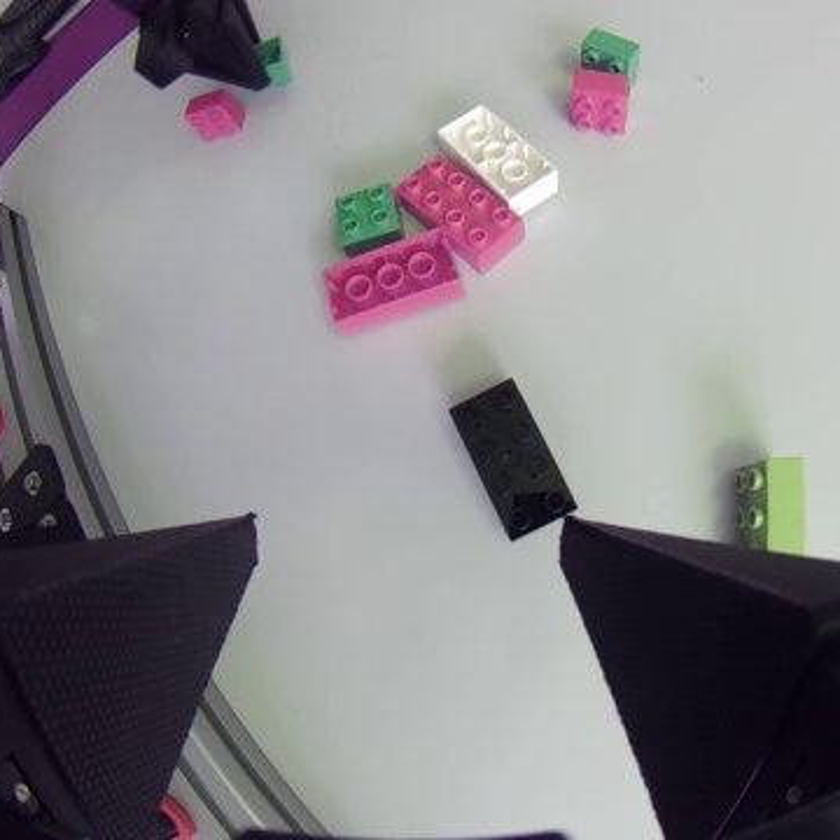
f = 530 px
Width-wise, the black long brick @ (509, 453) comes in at 3.0 cm.
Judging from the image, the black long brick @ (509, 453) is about 6.4 cm long.
